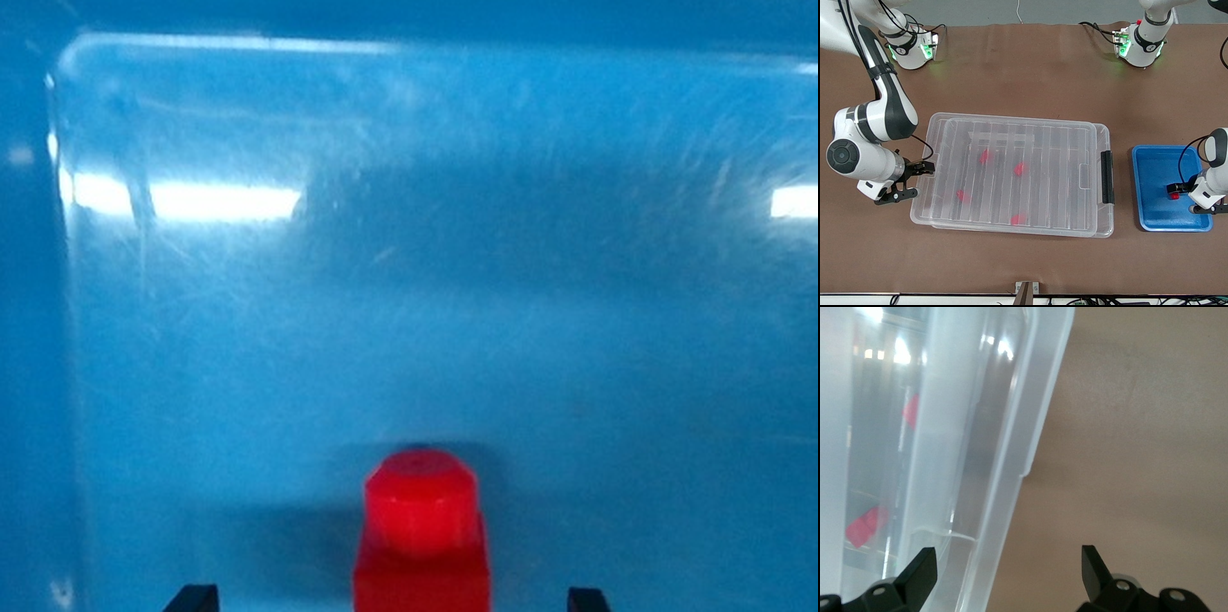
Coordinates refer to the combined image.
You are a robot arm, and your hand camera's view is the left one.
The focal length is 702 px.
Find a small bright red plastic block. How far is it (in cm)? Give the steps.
Location: (423, 596)
Edges: (352, 580), (490, 580)
Size in pixels = 490 - 352 = 138 px
Actual size ≈ 3.0 cm
Distance = focal length × actual size / size in pixels = 702 × 3.0 / 138 = 15.3 cm
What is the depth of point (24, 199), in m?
0.159
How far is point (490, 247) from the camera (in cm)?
17.0
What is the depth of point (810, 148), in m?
0.165
